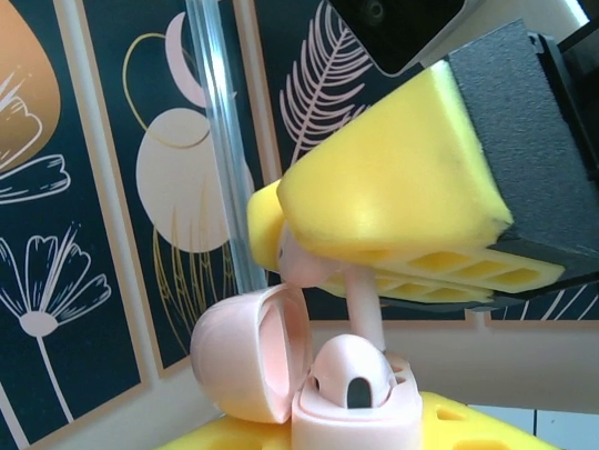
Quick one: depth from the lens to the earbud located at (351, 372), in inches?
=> 2.9
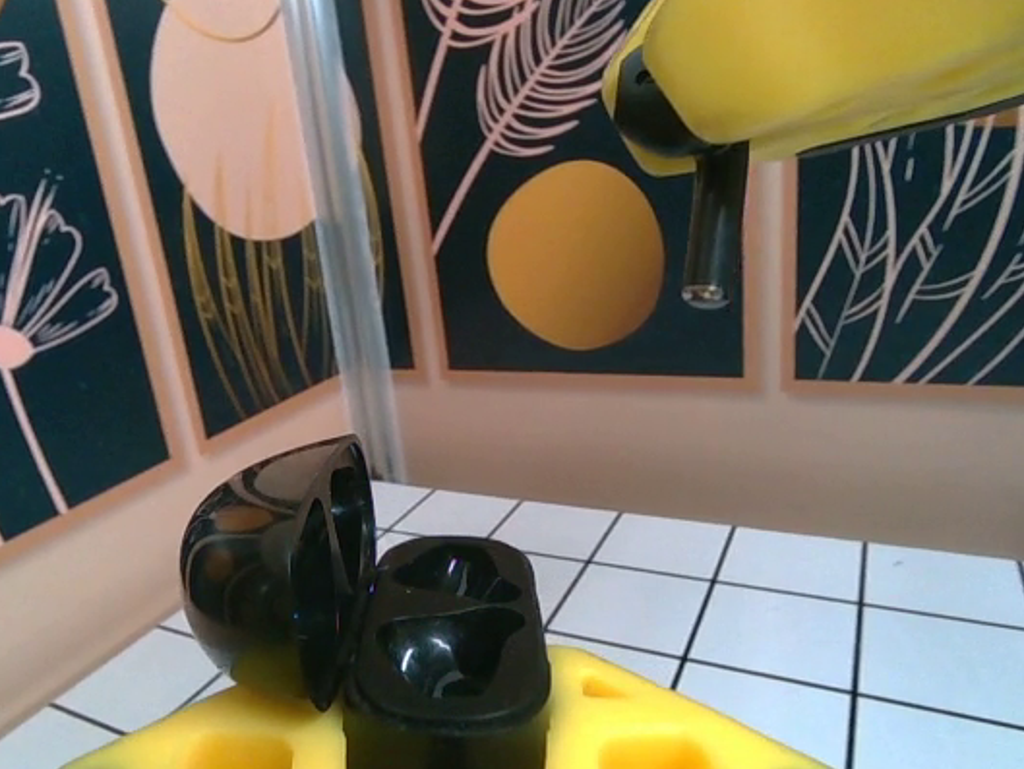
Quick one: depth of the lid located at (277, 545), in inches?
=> 2.8
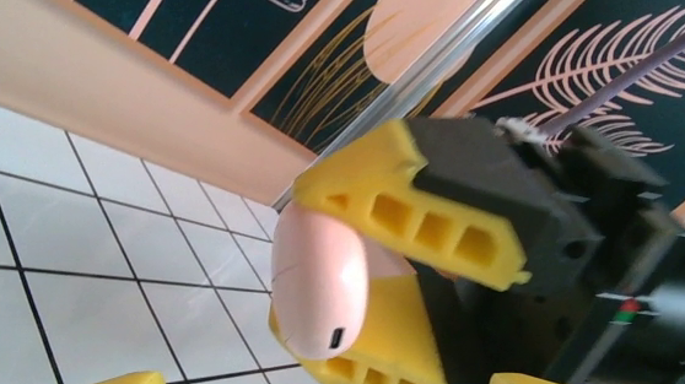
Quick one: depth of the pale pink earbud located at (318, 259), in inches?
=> 5.0
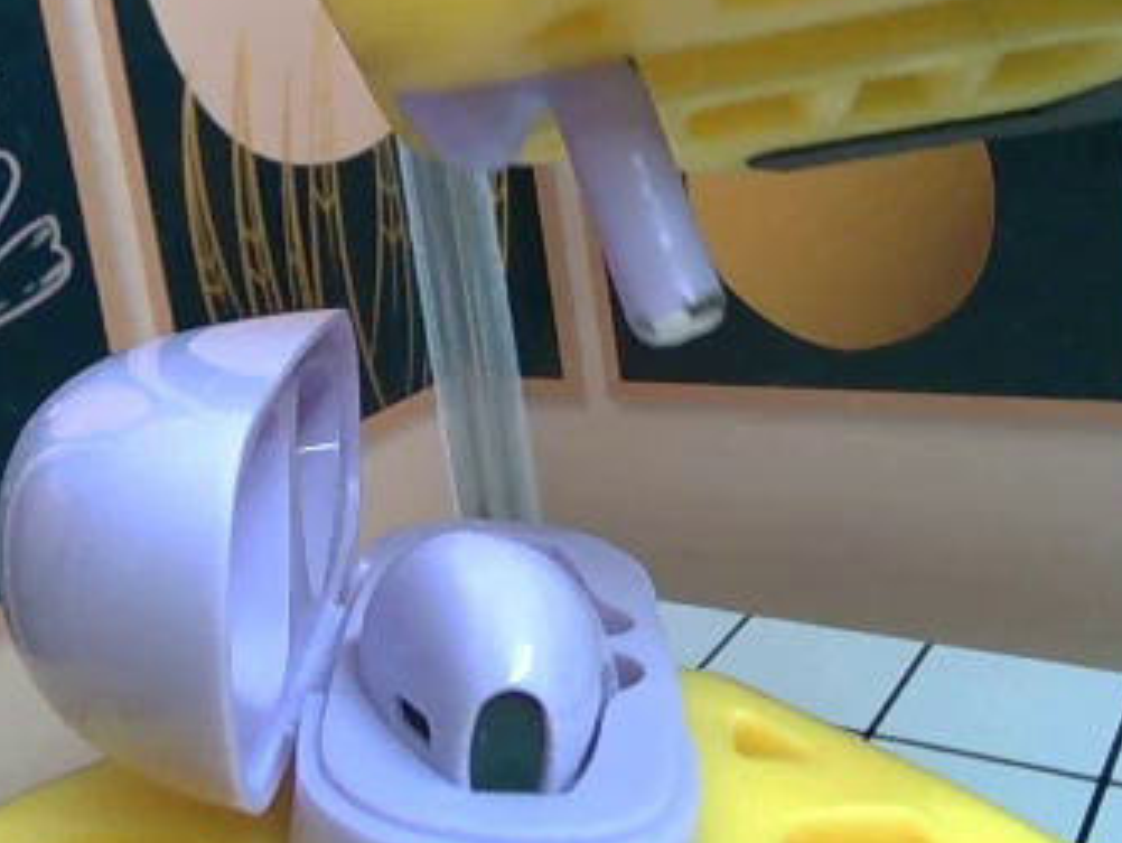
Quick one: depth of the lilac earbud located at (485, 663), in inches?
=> 2.5
